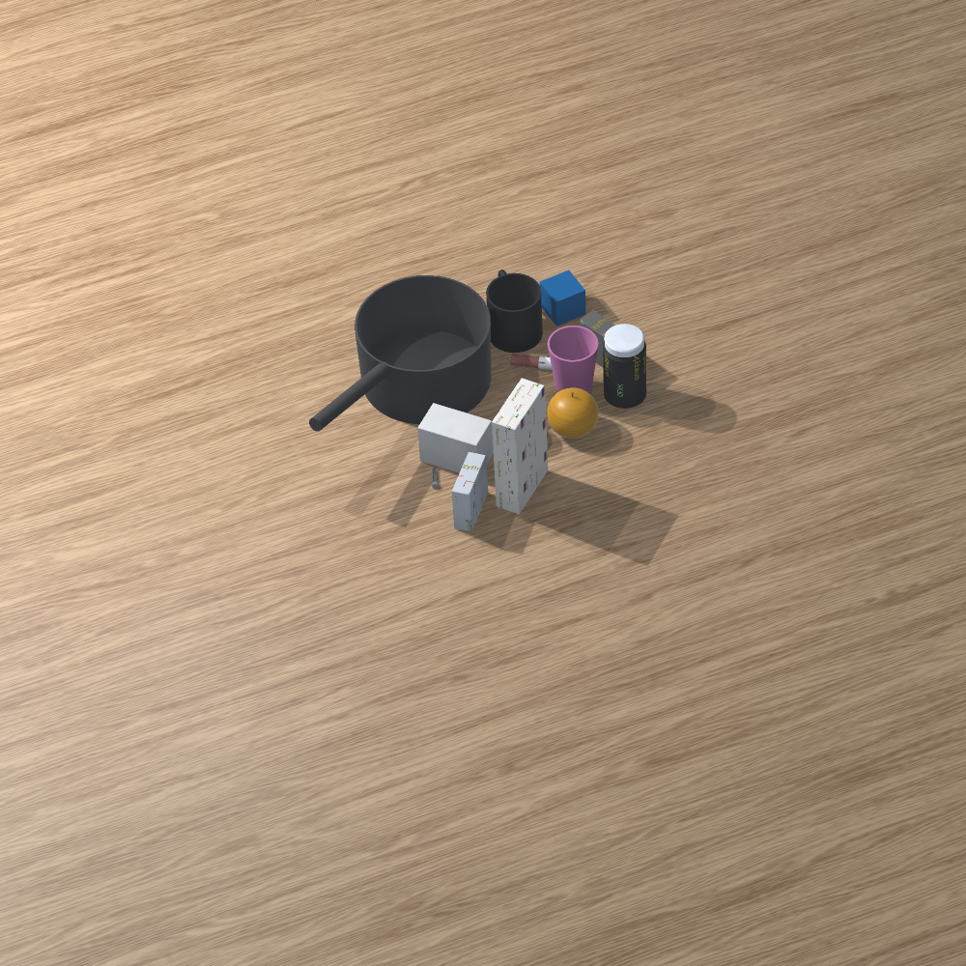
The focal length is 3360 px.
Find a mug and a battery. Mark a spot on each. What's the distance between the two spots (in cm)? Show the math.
Mug: at (515, 312), depth ~ 498.3 cm
Battery: at (530, 361), depth ~ 501.0 cm
Gap across the image ~ 7.6 cm
Depth gap = 501.0 - 498.3 = 2.7 cm
Total distance = sqrt(gap across the image**2 + depth gap**2) = sqrt(7.6**2 + 2.7**2) = 8.1 cm
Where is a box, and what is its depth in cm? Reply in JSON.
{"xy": [520, 445], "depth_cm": 473.5}
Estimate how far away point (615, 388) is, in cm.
492.5
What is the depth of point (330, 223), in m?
5.25
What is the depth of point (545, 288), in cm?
506.3
